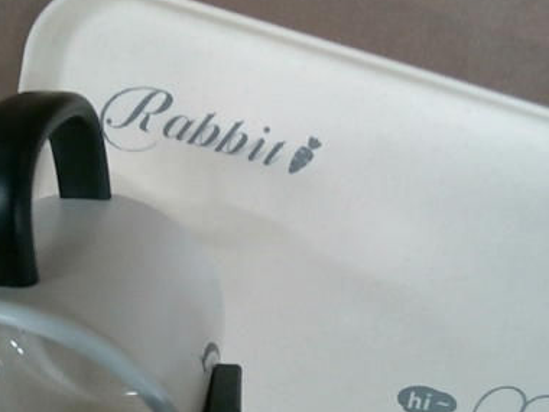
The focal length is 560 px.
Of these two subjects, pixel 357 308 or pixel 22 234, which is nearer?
pixel 22 234

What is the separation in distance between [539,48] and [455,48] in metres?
0.032

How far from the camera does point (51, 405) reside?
0.611 ft

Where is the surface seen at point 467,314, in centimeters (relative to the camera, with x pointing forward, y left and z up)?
(24.8, -8.3, -4.7)

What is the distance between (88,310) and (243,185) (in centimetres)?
12.0

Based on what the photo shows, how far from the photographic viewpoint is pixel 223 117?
0.219 metres

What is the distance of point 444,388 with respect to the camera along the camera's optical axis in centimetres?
25.9

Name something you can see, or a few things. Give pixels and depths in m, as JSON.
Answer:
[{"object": "cup", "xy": [6, 357], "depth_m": 0.184}]

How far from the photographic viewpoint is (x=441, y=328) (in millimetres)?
249

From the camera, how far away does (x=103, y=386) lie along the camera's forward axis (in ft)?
0.642

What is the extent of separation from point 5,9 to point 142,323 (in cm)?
15.2

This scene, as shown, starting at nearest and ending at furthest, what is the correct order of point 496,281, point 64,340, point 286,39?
1. point 64,340
2. point 286,39
3. point 496,281

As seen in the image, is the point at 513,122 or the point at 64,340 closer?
the point at 64,340

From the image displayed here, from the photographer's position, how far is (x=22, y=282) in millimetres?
114

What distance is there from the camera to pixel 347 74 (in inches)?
8.49

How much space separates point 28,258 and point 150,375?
0.115 ft

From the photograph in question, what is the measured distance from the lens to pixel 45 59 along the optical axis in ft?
0.679

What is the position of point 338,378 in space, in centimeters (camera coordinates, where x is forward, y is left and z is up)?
(25.6, -2.9, -7.8)
